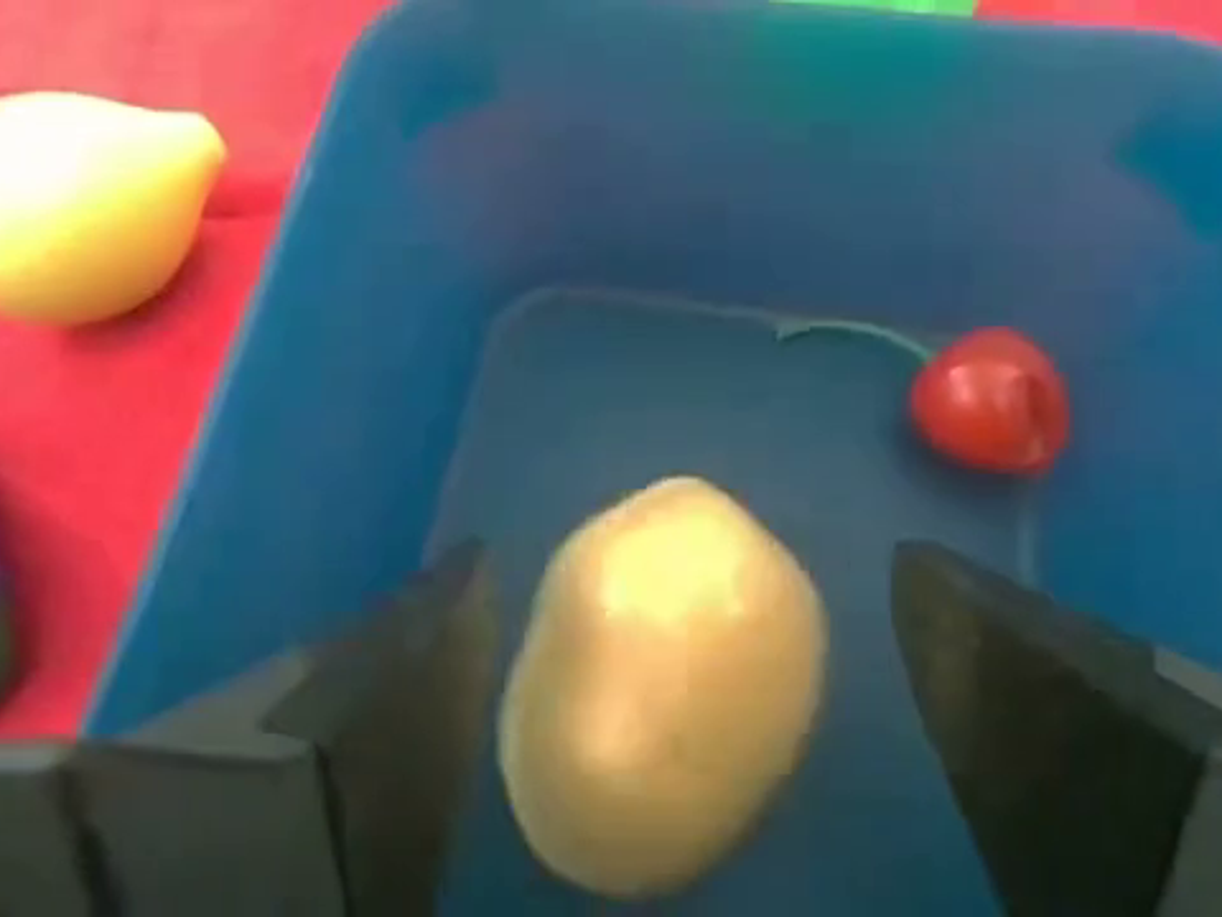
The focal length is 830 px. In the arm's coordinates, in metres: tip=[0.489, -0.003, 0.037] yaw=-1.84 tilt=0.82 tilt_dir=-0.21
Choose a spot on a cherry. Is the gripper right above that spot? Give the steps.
Cherry: pixel (989, 403)
Spot straight below the gripper: (681, 598)
Offset right in the picture: about 0.055 m
Offset up in the picture: about 0.039 m
Picture right, in the arm's axes = (cos(yaw), sin(yaw)) = (cos(-1.84), sin(-1.84)) = (-0.266, -0.964)
Picture up, in the arm's axes = (-sin(yaw), cos(yaw)) = (0.964, -0.266)
Move = offset right * picture right + offset up * picture up = 0.055 * (-0.266, -0.964) + 0.039 * (0.964, -0.266) = (0.023, -0.063) m
Target = tip + move = (0.489, -0.003) + (0.023, -0.063) = (0.512, -0.066) m
Length of the move = sqrt(0.023^2 + (-0.063)^2) = 0.067 m
Lined up (within 0.02 m)? 0.067 >= 0.02, so no
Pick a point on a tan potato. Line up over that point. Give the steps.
Tan potato: pixel (660, 676)
Spot straight below the gripper: (681, 598)
Offset right in the picture: about -0.002 m
Offset up in the picture: about -0.010 m
Picture right, in the arm's axes = (cos(yaw), sin(yaw)) = (cos(-1.84), sin(-1.84)) = (-0.266, -0.964)
Picture up, in the arm's axes = (-sin(yaw), cos(yaw)) = (0.964, -0.266)
Move = offset right * picture right + offset up * picture up = -0.002 * (-0.266, -0.964) + (-0.010) * (0.964, -0.266) = (-0.009, 0.005) m
Target = tip + move = (0.489, -0.003) + (-0.009, 0.005) = (0.480, 0.002) m
Length of the move = sqrt((-0.009)^2 + 0.005^2) = 0.010 m
Already lined up (within 0.02 m)? 0.010 < 0.02, so yes
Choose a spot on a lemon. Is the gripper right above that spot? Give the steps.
Lemon: pixel (59, 207)
Spot straight below the gripper: (681, 598)
Offset right in the picture: about -0.114 m
Offset up in the picture: about 0.079 m
Picture right, in the arm's axes = (cos(yaw), sin(yaw)) = (cos(-1.84), sin(-1.84)) = (-0.266, -0.964)
Picture up, in the arm's axes = (-sin(yaw), cos(yaw)) = (0.964, -0.266)
Move = offset right * picture right + offset up * picture up = -0.114 * (-0.266, -0.964) + 0.079 * (0.964, -0.266) = (0.106, 0.089) m
Target = tip + move = (0.489, -0.003) + (0.106, 0.089) = (0.595, 0.086) m
Length of the move = sqrt(0.106^2 + 0.089^2) = 0.138 m
Lined up (within 0.02 m)? 0.138 >= 0.02, so no
